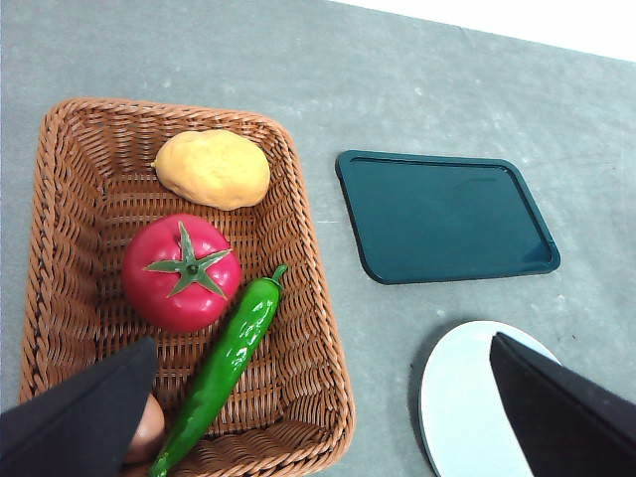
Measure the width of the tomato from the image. Around 0.078 m, I'd say.
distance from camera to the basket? It's 0.338 m away.
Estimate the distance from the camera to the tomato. It's about 0.294 m away.
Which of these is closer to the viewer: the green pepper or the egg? The closer one is the egg.
